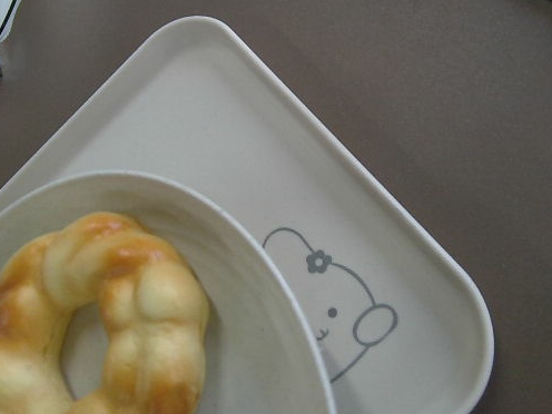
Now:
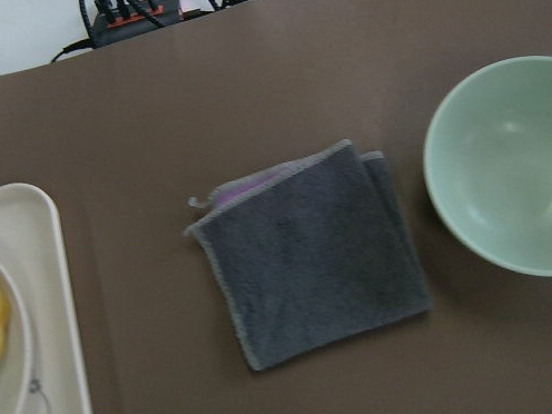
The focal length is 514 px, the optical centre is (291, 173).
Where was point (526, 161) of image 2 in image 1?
out of view
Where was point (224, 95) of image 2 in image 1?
out of view
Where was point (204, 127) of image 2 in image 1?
out of view
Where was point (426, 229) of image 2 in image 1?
out of view
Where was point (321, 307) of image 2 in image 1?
out of view
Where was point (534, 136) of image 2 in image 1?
out of view
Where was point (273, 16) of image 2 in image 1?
out of view
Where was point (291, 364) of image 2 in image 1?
out of view
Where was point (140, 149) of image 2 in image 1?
out of view
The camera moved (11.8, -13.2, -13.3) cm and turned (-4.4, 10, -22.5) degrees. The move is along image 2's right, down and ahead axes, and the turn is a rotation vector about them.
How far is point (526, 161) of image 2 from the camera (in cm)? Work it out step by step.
Same point in image 1: out of view, so can't triangulate
Depth ≈ 34.0 cm
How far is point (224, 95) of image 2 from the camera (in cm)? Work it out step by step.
Same point in image 1: out of view, so can't triangulate
Depth ≈ 39.8 cm
